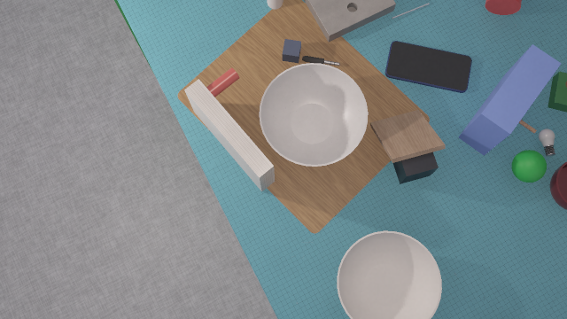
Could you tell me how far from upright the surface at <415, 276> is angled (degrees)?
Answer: 55
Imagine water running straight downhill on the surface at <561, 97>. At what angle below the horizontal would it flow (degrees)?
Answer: 1
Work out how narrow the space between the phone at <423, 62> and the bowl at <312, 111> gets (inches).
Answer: 3
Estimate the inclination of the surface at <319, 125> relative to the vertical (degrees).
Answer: 90
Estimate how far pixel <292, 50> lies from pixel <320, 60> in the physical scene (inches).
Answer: 2
